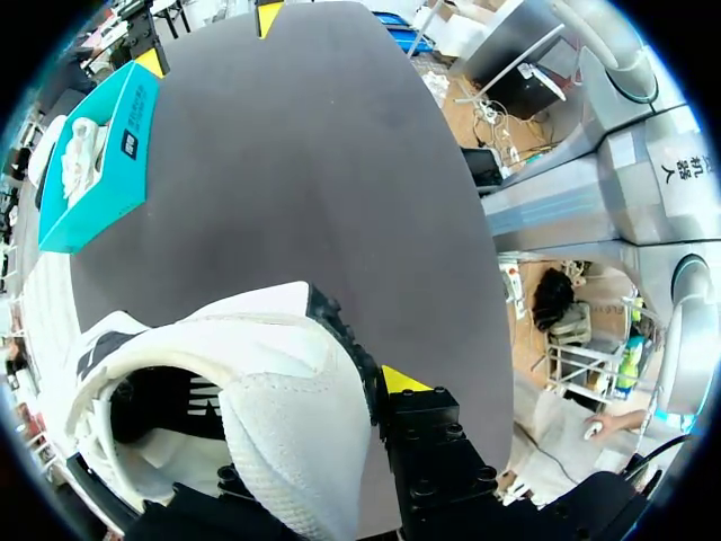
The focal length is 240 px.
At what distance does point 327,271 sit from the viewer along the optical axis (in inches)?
14.61

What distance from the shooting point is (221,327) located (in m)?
0.074

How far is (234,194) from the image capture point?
0.342 metres

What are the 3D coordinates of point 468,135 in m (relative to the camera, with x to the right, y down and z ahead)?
(0.769, -0.983, 1.328)

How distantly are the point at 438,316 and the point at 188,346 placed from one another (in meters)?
0.403

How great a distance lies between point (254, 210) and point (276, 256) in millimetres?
86

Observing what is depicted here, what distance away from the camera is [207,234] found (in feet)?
1.090

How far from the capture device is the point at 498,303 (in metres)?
0.440

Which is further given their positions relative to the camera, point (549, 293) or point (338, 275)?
point (549, 293)

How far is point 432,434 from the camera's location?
0.066 meters

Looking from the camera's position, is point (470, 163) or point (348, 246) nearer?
point (348, 246)

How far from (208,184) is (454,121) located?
64.28 inches

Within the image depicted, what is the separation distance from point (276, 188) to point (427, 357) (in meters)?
0.394

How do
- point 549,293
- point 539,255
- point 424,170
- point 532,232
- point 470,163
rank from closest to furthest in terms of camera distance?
point 424,170 → point 532,232 → point 539,255 → point 470,163 → point 549,293

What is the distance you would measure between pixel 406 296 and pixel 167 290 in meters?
0.418

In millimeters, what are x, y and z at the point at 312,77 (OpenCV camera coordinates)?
(-96, -422, 367)

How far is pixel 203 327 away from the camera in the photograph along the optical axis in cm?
7.3

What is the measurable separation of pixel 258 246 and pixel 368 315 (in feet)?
0.684

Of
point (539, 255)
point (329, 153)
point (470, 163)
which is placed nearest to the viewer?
point (329, 153)

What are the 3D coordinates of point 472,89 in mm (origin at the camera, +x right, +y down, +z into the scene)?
(950, -1549, 1349)

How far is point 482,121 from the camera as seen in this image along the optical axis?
53.81 inches

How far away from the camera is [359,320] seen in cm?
38.0

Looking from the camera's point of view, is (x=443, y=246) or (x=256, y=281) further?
(x=443, y=246)
